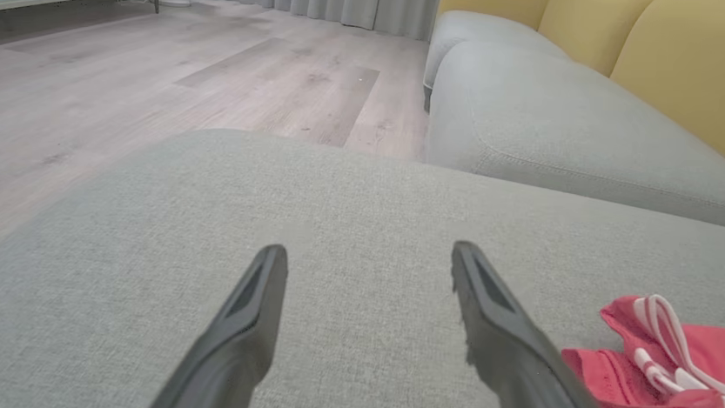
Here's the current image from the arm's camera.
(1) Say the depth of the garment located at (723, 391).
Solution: 18.8 centimeters.
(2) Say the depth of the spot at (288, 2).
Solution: 369.9 centimeters.
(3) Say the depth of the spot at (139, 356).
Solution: 21.5 centimeters.
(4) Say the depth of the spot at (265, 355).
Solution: 8.2 centimeters.
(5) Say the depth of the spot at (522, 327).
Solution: 7.5 centimeters.
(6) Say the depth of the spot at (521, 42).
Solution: 180.2 centimeters.
